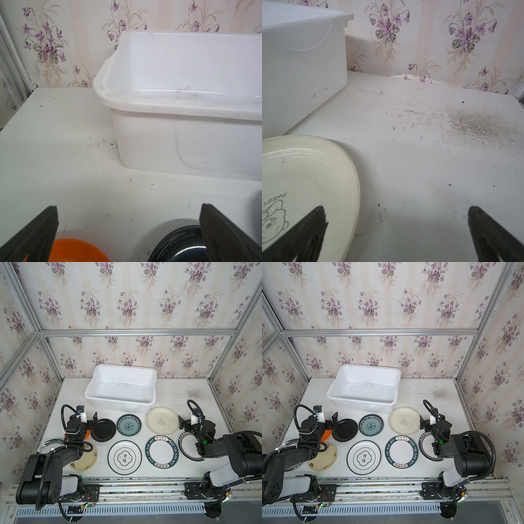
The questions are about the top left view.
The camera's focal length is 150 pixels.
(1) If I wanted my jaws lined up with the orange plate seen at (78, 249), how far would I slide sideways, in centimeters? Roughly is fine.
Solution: 6 left
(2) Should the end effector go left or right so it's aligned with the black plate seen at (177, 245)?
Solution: right
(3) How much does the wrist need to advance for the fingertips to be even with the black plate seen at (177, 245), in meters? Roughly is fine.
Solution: 0.03
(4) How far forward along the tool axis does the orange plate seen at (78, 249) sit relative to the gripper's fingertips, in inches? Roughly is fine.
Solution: 1
